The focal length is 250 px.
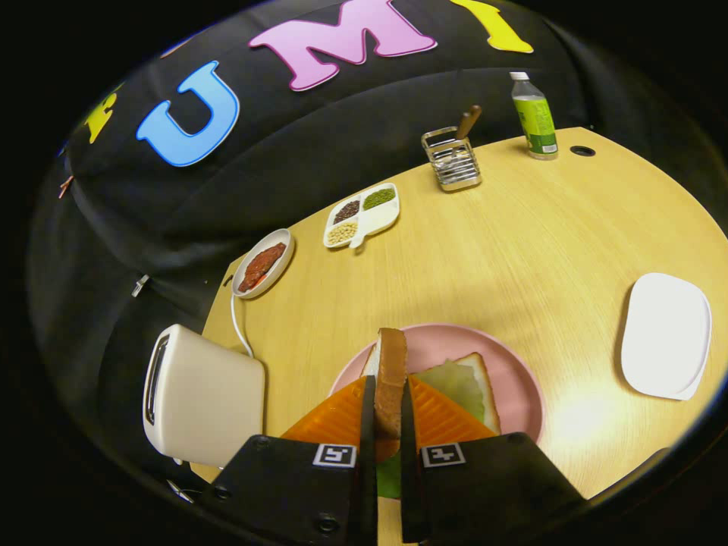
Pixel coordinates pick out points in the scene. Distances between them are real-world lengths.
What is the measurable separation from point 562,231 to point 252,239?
0.790m

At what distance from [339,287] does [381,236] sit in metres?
0.124

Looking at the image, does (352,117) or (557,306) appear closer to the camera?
(557,306)

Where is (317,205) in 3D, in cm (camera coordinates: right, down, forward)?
(-13.2, -21.6, 66.1)

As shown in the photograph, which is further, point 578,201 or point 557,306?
point 578,201

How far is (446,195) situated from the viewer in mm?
408

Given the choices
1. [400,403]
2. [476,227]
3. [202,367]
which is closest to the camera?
[400,403]

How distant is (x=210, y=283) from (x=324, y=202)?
622 mm

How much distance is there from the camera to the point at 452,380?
174 mm

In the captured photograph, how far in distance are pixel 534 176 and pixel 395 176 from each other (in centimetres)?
33.6

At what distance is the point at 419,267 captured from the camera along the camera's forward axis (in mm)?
327

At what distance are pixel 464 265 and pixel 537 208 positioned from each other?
155 millimetres

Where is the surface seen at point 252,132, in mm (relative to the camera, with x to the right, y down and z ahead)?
(-289, -400, 477)

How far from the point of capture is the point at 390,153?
55.2cm

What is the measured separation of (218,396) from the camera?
228mm

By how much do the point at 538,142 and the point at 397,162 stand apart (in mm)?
352

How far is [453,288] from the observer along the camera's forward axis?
27.6 cm

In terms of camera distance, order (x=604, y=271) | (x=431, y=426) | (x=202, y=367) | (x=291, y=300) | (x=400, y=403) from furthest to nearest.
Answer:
(x=291, y=300)
(x=202, y=367)
(x=604, y=271)
(x=400, y=403)
(x=431, y=426)

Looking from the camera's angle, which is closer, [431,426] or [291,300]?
[431,426]

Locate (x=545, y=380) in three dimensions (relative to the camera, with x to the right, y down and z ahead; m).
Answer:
(0.155, 0.107, 0.153)

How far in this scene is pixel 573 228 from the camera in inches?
8.89

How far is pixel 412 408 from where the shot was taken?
10.2 centimetres

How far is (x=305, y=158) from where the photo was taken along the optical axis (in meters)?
0.553
